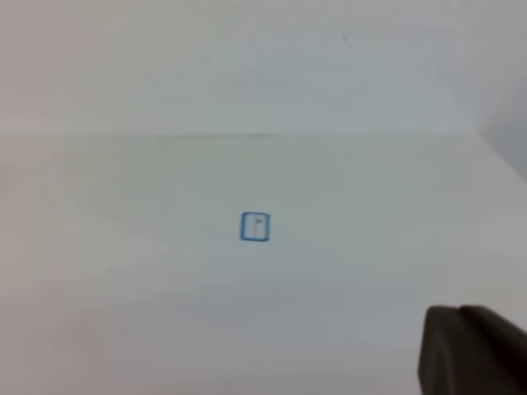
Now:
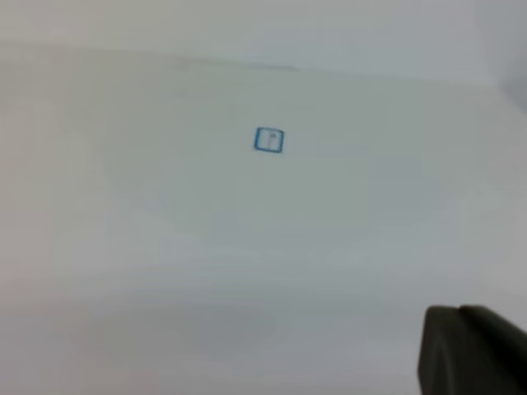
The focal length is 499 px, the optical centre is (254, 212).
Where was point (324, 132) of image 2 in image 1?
[310, 210]
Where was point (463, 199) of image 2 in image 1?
[450, 279]
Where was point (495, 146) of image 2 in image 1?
[479, 210]
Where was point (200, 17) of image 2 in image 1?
[180, 98]
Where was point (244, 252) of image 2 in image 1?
[235, 369]
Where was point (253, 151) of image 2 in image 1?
[239, 241]
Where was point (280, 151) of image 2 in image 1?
[267, 238]
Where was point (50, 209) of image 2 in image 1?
[38, 339]
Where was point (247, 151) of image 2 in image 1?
[233, 242]
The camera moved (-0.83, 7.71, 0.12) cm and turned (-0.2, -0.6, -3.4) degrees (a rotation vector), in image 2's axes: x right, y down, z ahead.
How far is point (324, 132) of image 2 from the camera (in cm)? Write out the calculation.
Match in image 1: (310, 210)
Lens distortion: small
Corrected for the turn = (310, 210) rotated by (0.2, 0.6, 3.4) degrees = (315, 212)
Disparity in y = 212 - 132 = 80 px
Pixels from centre = 212 - 212 = 0 px
Depth = (focal length × move down - pixels from centre × move ahead) / disparity = (499 × 7.71 - 0 × 0.12) / 80 = (3847.29 - 0) / 80 = 3847.29 / 80 = 48.1 cm
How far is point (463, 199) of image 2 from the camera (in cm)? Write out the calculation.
Match in image 1: (450, 279)
Lens distortion: small
Corrected for the turn = (450, 279) rotated by (0.2, 0.6, 3.4) degrees = (452, 289)
Disparity in y = 289 - 199 = 90 px
Pixels from centre = 289 - 212 = 77 px
Depth = (focal length × move down - pixels from centre × move ahead) / disparity = (499 × 7.71 - 77 × 0.12) / 90 = (3847.29 - 9.24) / 90 = 3838.05 / 90 = 42.6 cm
